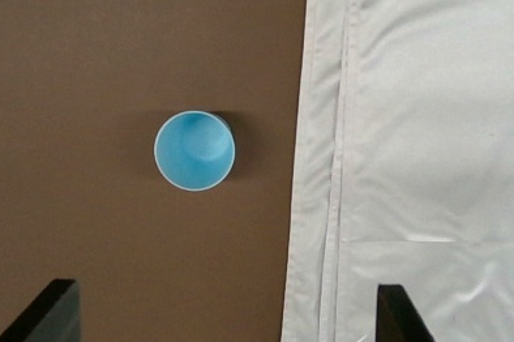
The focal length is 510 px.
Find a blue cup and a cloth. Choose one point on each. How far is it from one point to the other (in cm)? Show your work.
Blue cup: pixel (195, 142), depth ≈ 55.6 cm
Cloth: pixel (484, 149), depth ≈ 54.6 cm
Offset in the image plane ≈ 31.5 cm
Depth offset = 55.6 - 54.6 = 1.0 cm
Total distance = sqrt(offset in the image plane^2 + depth offset^2) = sqrt(31.5^2 + 1.0^2) = 31.5 cm
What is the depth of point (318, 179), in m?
0.555
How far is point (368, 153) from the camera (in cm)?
54.9
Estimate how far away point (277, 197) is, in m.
0.561
